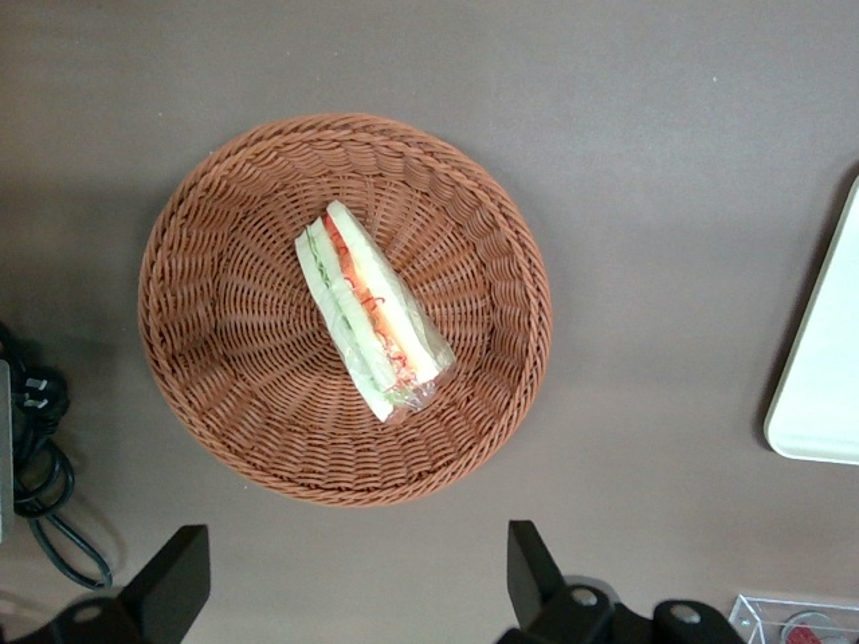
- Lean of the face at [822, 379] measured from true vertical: 88°
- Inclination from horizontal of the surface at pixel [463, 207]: 62°
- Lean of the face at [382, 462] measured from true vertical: 28°
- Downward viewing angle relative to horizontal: 72°
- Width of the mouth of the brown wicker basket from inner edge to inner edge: 0.271 m
